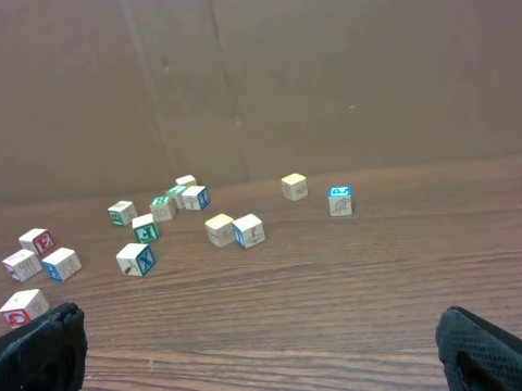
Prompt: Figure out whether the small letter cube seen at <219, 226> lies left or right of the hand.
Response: left

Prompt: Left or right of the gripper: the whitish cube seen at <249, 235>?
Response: left

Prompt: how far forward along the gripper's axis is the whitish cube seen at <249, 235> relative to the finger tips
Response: roughly 31.8 centimeters

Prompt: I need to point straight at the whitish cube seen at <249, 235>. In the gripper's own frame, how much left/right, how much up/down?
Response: left 2.8 centimeters and down 16.5 centimeters

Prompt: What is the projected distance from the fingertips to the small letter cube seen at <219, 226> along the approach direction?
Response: roughly 33.3 centimeters

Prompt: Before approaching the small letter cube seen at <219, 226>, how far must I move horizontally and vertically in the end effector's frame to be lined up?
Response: left 6.9 centimeters and down 16.1 centimeters

